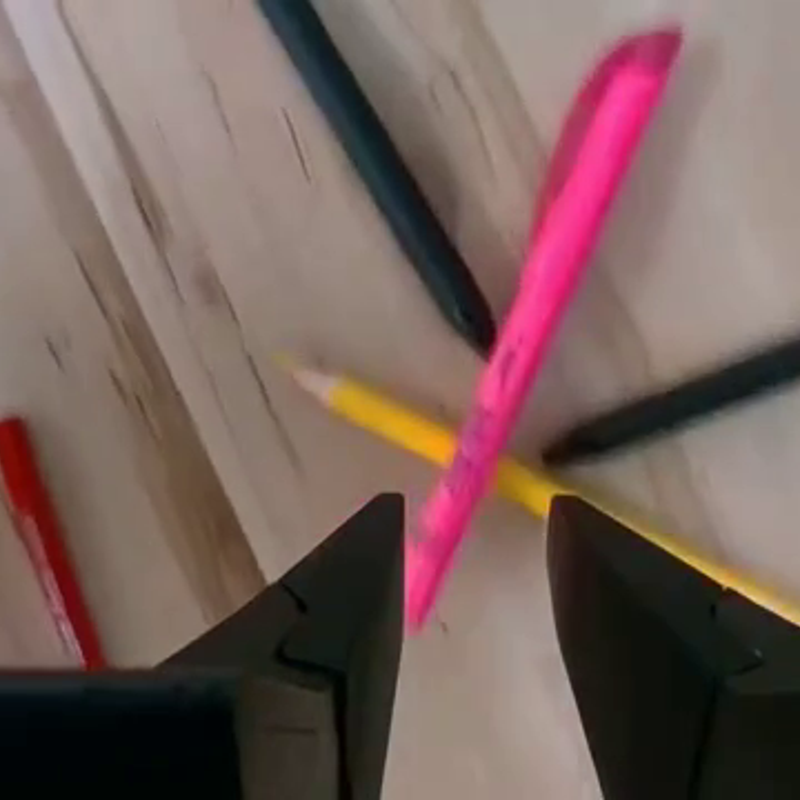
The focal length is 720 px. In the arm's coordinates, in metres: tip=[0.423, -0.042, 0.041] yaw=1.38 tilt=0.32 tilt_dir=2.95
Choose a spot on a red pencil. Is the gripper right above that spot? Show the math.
Red pencil: pixel (34, 518)
Going straight down, the gripper lands at: (471, 491)
Offset right in the picture ≈ -0.096 m
Offset up in the picture ≈ -0.006 m
Picture right, in the arm's axes = (cos(yaw), sin(yaw)) = (cos(1.38), sin(1.38)) = (0.190, 0.982)
Picture up, in the arm's axes = (-sin(yaw), cos(yaw)) = (-0.982, 0.190)
Move = offset right * picture right + offset up * picture up = -0.096 * (0.190, 0.982) + (-0.006) * (-0.982, 0.190) = (-0.012, -0.095) m
Goal = tip + move = (0.423, -0.042) + (-0.012, -0.095) = (0.411, -0.137) m
Length of the move = sqrt((-0.012)^2 + (-0.095)^2) = 0.096 m
Lined up (within 0.02 m)? 0.096 >= 0.02, so no
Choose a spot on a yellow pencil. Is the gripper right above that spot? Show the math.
Yellow pencil: pixel (396, 423)
Going straight down, the gripper lands at: (471, 491)
Offset right in the picture ≈ -0.016 m
Offset up in the picture ≈ 0.014 m
Picture right, in the arm's axes = (cos(yaw), sin(yaw)) = (cos(1.38), sin(1.38)) = (0.190, 0.982)
Picture up, in the arm's axes = (-sin(yaw), cos(yaw)) = (-0.982, 0.190)
Move = offset right * picture right + offset up * picture up = -0.016 * (0.190, 0.982) + 0.014 * (-0.982, 0.190) = (-0.017, -0.013) m
Goal = tip + move = (0.423, -0.042) + (-0.017, -0.013) = (0.406, -0.055) m
Length of the move = sqrt((-0.017)^2 + (-0.013)^2) = 0.021 m
Lined up (within 0.02 m)? 0.021 >= 0.02, so no
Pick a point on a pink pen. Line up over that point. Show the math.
Pink pen: pixel (618, 101)
Going straight down, the gripper lands at: (471, 491)
Offset right in the picture ≈ 0.030 m
Offset up in the picture ≈ 0.081 m
Picture right, in the arm's axes = (cos(yaw), sin(yaw)) = (cos(1.38), sin(1.38)) = (0.190, 0.982)
Picture up, in the arm's axes = (-sin(yaw), cos(yaw)) = (-0.982, 0.190)
Move = offset right * picture right + offset up * picture up = 0.030 * (0.190, 0.982) + 0.081 * (-0.982, 0.190) = (-0.074, 0.045) m
Goal = tip + move = (0.423, -0.042) + (-0.074, 0.045) = (0.349, 0.003) m
Length of the move = sqrt((-0.074)^2 + 0.045^2) = 0.087 m
Lined up before the move (within 0.02 m)? 0.087 >= 0.02, so no
